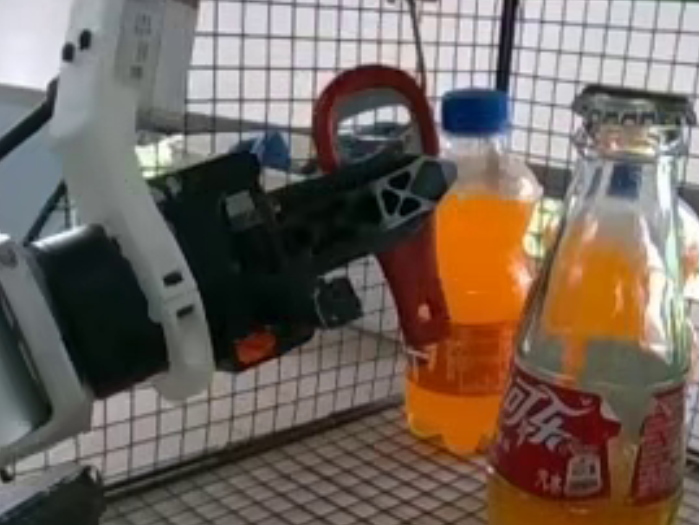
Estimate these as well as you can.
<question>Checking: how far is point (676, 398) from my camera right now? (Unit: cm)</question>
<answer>About 27.0cm.</answer>
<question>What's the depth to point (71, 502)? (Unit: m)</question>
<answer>About 0.093m.</answer>
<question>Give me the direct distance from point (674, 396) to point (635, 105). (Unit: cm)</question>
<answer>About 7.6cm.</answer>
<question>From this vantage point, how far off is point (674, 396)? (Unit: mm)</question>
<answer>About 269mm.</answer>
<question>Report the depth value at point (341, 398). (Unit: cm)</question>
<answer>About 52.1cm.</answer>
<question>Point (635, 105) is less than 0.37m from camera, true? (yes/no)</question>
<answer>Yes.</answer>
